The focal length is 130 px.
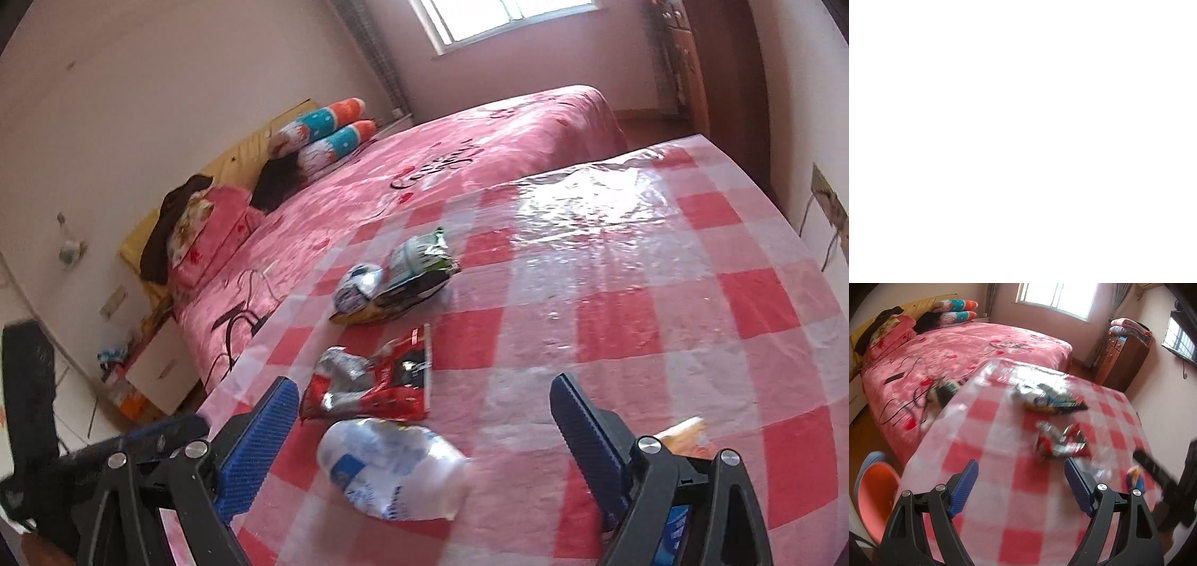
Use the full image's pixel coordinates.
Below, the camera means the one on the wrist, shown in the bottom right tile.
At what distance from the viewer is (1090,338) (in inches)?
69.49

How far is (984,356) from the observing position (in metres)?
0.626

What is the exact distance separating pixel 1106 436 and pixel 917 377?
30.03 inches

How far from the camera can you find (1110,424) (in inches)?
11.94

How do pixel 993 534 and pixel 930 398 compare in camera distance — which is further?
pixel 930 398

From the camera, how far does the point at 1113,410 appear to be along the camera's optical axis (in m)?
0.352

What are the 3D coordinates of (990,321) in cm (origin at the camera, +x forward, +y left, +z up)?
(218.3, 65.2, 223.5)

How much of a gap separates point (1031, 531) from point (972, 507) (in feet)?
0.283

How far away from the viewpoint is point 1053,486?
0.184 metres

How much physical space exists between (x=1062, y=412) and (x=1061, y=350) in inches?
36.68

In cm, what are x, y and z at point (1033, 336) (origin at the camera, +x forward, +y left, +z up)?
(114.3, -12.6, 90.3)

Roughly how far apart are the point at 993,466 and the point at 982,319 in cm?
269.6

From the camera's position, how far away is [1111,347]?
4.046 feet

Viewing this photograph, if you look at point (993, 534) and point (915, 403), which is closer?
point (993, 534)

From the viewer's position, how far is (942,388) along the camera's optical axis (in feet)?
0.944

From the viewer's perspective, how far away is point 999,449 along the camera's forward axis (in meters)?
0.211

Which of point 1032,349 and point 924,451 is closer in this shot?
point 924,451

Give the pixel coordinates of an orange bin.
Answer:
(875,496)
